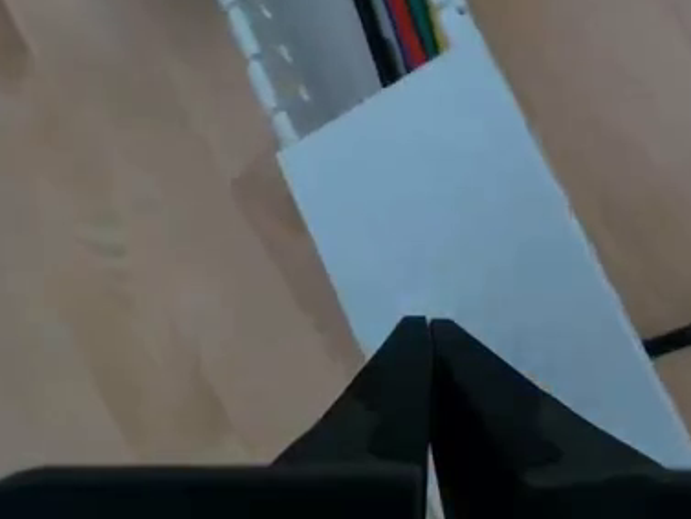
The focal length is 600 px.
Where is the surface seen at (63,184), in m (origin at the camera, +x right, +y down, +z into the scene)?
(-0.111, -0.030, 0.238)

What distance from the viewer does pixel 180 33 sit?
217mm

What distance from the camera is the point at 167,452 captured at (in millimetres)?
218

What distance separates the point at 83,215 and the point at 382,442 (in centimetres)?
20.4

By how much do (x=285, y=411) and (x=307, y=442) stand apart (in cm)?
13.9

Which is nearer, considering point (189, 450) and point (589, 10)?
point (589, 10)

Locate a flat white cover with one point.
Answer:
(486,261)

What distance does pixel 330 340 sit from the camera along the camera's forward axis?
0.193 meters

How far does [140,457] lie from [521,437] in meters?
0.192

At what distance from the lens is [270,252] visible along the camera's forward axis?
202 millimetres

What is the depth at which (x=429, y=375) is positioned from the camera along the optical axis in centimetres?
8.2

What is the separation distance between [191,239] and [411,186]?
126mm

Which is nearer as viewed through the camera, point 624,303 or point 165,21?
point 624,303

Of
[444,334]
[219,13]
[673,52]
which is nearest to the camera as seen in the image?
[444,334]

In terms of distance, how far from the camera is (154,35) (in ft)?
0.727

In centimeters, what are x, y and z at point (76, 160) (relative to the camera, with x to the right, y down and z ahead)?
(-10.5, -3.9, 23.6)

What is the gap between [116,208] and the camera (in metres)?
0.228

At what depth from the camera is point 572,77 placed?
6.46 inches
